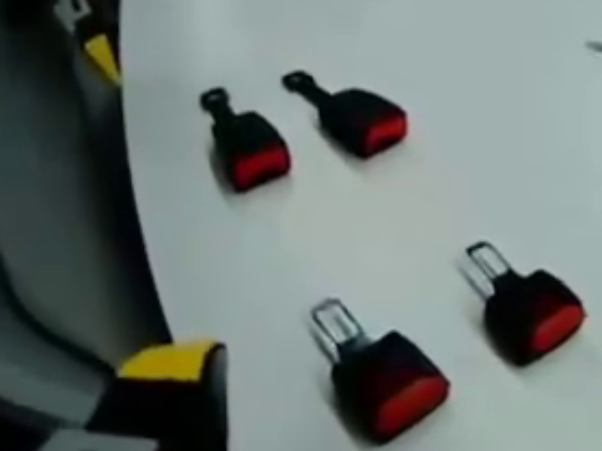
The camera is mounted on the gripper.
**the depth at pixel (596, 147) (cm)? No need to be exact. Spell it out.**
thirty-six centimetres

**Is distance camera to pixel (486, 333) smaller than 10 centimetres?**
no

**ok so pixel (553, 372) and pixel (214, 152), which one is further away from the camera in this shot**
pixel (214, 152)

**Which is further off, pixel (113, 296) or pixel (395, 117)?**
pixel (395, 117)

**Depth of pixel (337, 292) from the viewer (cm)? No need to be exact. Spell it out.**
twenty-nine centimetres

